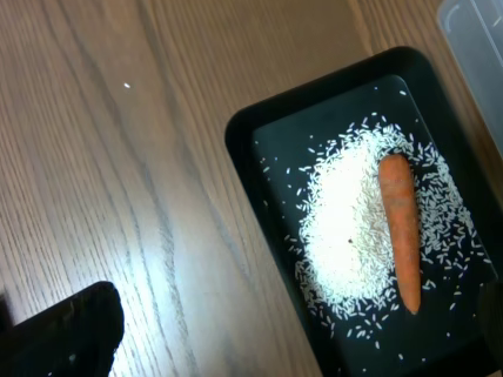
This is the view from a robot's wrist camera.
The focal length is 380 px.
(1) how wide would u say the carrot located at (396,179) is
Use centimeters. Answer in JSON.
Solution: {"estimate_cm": 2.4}
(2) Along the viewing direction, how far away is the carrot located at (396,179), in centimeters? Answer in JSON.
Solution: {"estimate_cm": 32.5}
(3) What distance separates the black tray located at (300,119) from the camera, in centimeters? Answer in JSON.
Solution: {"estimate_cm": 35.4}
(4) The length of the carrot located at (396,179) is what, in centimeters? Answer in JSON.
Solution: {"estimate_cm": 13.8}
